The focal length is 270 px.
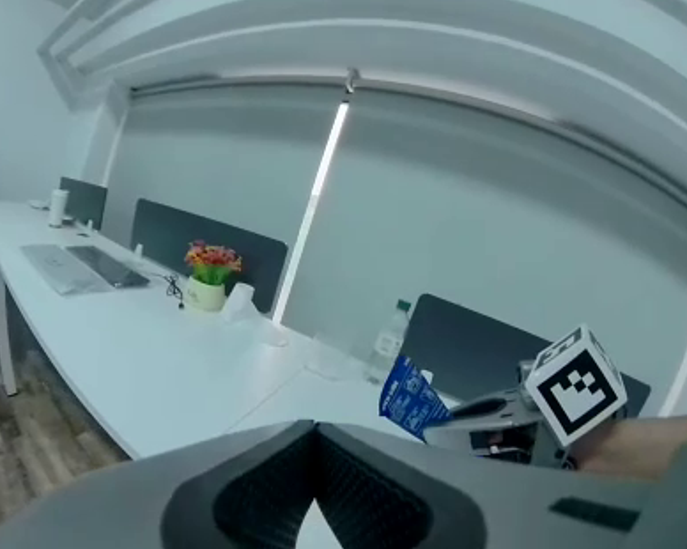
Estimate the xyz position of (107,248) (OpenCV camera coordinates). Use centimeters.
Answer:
(-102.1, -13.0, 91.1)

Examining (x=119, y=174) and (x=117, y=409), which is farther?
(x=119, y=174)

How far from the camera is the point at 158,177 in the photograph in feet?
4.518

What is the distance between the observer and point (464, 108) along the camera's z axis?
0.937m

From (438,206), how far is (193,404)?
0.964 meters

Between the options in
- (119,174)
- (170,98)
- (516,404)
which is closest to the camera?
(516,404)

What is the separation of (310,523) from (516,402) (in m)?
0.257

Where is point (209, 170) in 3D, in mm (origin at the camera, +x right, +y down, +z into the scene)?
(-686, -555, 1258)

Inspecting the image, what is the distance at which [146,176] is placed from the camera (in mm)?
1417

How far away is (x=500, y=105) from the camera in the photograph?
2.882ft

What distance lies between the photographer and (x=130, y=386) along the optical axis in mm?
312

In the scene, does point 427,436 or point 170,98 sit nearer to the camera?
point 427,436

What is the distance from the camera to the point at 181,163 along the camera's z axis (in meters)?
1.323

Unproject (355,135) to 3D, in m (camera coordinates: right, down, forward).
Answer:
(0.055, -0.576, 1.056)

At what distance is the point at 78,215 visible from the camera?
1.107m

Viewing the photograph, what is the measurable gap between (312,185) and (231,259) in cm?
52.3

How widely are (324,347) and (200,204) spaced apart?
1.106m

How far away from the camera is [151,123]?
4.674 ft

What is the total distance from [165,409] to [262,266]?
1.788 ft

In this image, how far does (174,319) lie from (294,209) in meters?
0.703

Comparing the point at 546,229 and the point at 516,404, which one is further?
the point at 546,229

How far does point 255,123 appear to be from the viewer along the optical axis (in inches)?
46.71

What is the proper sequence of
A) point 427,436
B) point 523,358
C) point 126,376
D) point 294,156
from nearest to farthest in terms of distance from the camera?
1. point 427,436
2. point 126,376
3. point 523,358
4. point 294,156
